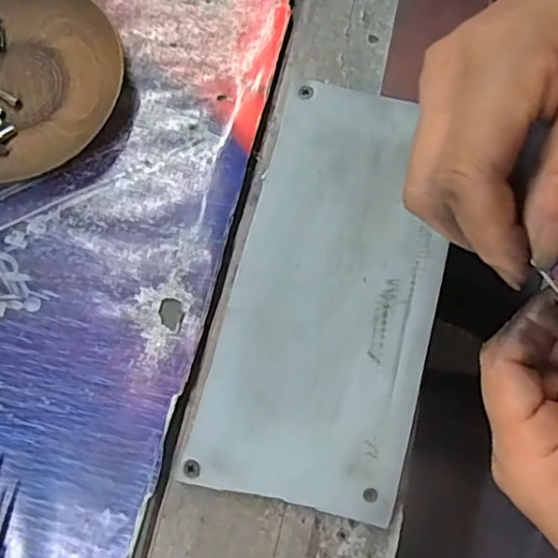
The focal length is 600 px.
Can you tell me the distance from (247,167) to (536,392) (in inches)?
6.71

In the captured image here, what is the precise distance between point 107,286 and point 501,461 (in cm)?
19.1

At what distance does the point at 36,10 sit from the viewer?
1.040ft

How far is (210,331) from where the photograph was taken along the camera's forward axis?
0.937ft

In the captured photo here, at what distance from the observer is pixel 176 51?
31.9cm

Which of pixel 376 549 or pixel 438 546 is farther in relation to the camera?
pixel 438 546

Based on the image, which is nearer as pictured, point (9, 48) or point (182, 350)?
point (182, 350)

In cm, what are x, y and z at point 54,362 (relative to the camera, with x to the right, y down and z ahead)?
(-10.6, 3.9, 28.5)

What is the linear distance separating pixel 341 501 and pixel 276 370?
61mm

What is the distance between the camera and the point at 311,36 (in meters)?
0.318

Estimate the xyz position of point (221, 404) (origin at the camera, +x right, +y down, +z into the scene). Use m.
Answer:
(-0.026, 0.056, 0.270)

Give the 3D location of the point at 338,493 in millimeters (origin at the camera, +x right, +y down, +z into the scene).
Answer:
(25, 91, 259)

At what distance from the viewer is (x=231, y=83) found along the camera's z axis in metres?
0.314

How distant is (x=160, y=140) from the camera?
0.308 meters

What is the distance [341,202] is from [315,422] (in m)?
0.105

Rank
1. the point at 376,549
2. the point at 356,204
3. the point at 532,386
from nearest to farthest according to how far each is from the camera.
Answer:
the point at 532,386 < the point at 376,549 < the point at 356,204

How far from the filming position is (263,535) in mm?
265

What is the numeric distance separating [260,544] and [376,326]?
0.353 feet

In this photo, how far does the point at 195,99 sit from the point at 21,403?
0.568 feet

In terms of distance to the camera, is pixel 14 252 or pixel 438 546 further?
pixel 438 546

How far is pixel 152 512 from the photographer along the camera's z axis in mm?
267

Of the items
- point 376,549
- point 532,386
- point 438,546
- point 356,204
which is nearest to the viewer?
point 532,386

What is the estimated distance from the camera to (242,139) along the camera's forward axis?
30.4cm
